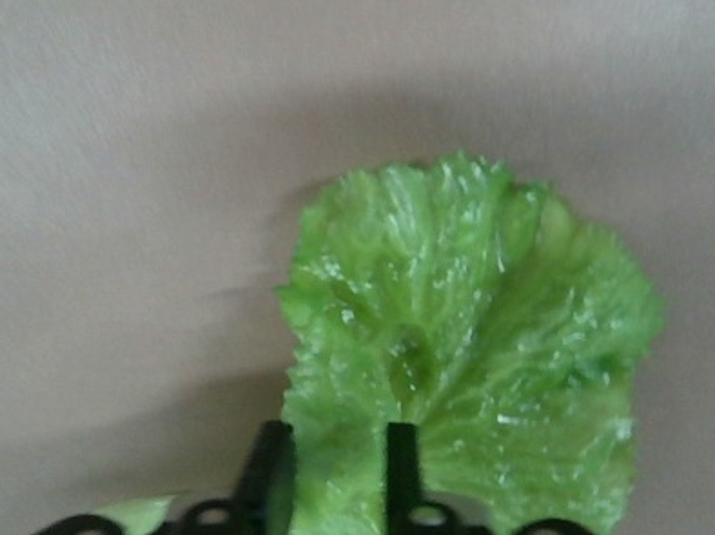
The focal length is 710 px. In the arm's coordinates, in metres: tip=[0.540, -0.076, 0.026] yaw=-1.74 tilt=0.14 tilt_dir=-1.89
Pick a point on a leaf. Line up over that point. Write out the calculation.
Leaf: at (469, 343)
Where the gripper would land: (334, 470)
Error right in the image: about 0.037 m
Error up in the image: about 0.029 m
Image right, in the arm's axes = (cos(yaw), sin(yaw)) = (cos(-1.74), sin(-1.74)) = (-0.168, -0.986)
Image up, in the arm's axes = (-sin(yaw), cos(yaw)) = (0.986, -0.168)
Move = error right * image right + error up * image up = 0.037 * (-0.168, -0.986) + 0.029 * (0.986, -0.168) = (0.022, -0.041) m
Goal = tip + move = (0.540, -0.076) + (0.022, -0.041) = (0.562, -0.117) m
Distance to move = sqrt(0.022^2 + (-0.041)^2) = 0.047 m
Already lined up (within 0.02 m)? 0.047 >= 0.02, so no
